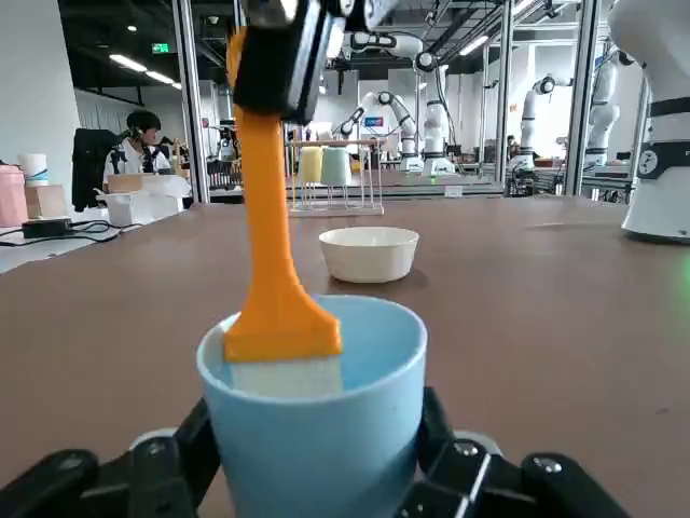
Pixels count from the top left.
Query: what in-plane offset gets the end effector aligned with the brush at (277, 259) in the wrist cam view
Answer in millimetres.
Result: 11 millimeters to the left, then 56 millimeters up
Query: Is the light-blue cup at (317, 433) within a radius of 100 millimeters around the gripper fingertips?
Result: yes
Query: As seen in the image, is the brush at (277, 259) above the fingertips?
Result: yes
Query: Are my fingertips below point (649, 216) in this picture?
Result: yes
